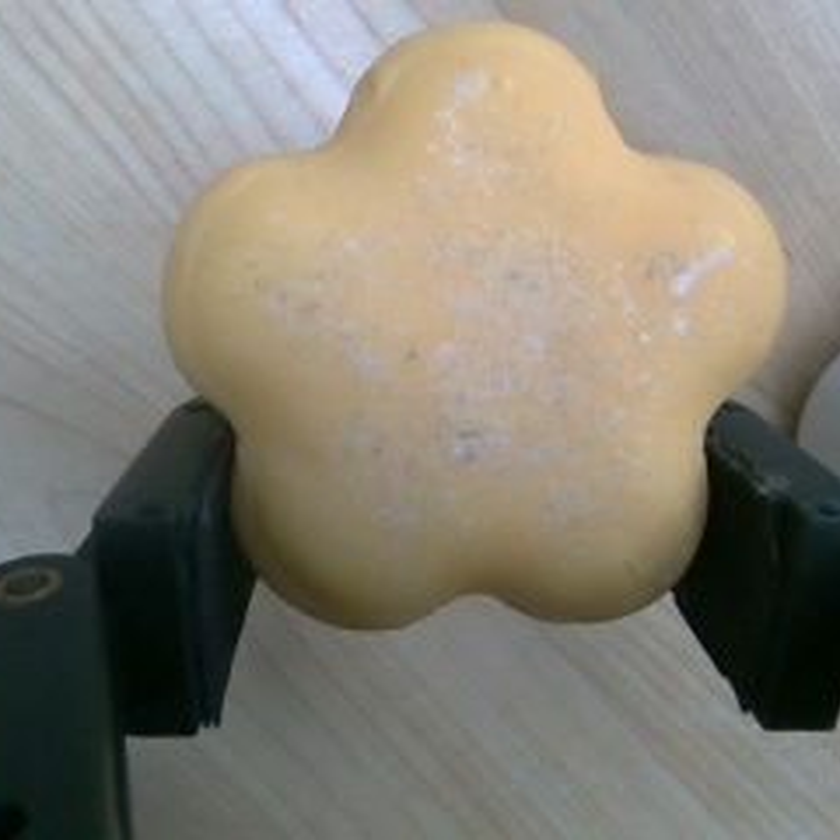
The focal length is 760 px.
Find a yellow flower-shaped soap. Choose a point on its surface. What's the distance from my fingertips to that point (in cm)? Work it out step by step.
Where the fingertips would meet: at (471, 463), depth ≈ 11.2 cm
Yellow flower-shaped soap: at (477, 288), depth ≈ 7.2 cm
Ahead = object depth - fingertip depth = 7.2 - 11.2 = -4.0 cm
Right of the fingertips ≈ -0.3 cm
Down from the fingertips ≈ -1.9 cm
Total distance = √(ahead² + right² + down²) = √((-4.0)² + (-0.3)² + (-1.9)²) = 4.4 cm
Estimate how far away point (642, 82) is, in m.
0.139
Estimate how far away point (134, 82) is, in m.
0.124
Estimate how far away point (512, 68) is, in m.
0.070
